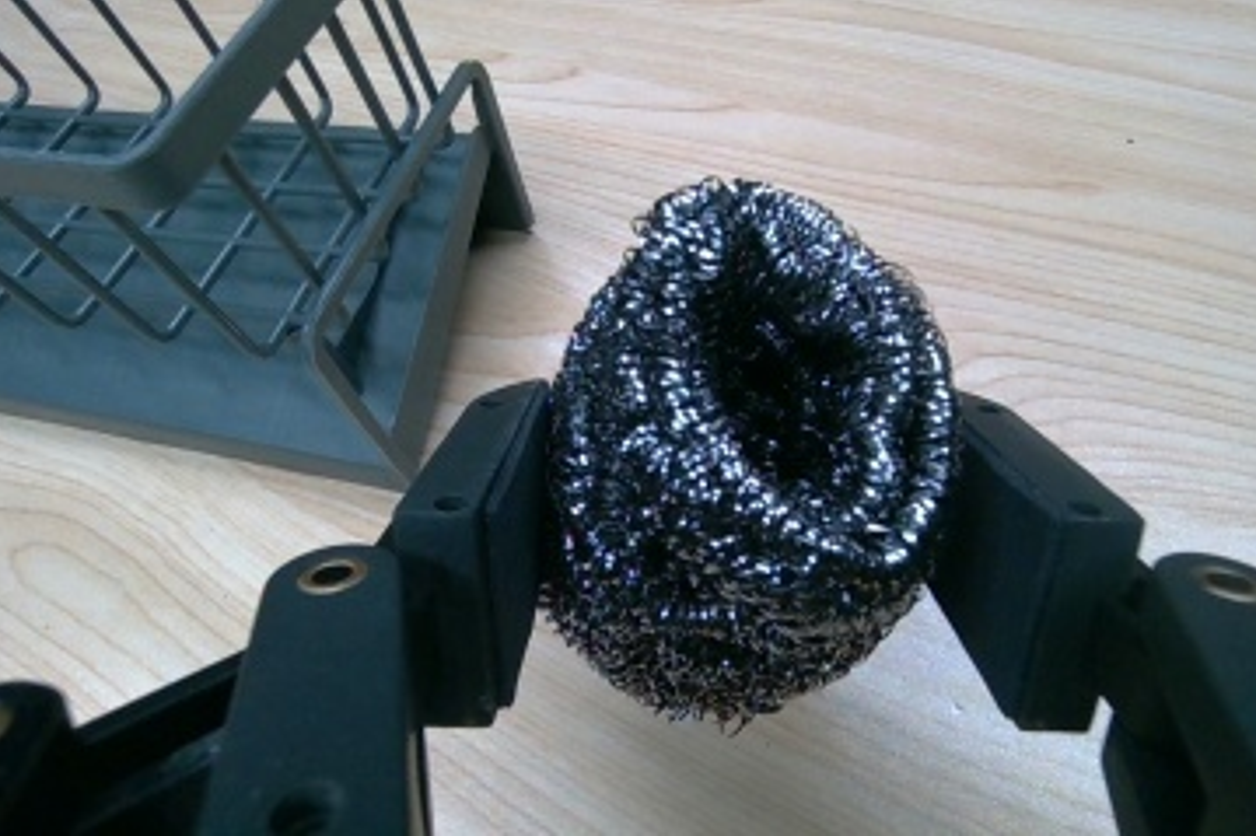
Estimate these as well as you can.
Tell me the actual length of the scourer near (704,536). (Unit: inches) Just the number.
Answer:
2.5
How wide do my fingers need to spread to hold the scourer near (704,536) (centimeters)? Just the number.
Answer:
4.4
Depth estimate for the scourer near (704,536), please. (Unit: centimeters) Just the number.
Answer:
7.5
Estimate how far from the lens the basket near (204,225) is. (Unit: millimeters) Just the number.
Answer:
214
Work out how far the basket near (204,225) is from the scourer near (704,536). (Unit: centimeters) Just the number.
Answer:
20.5
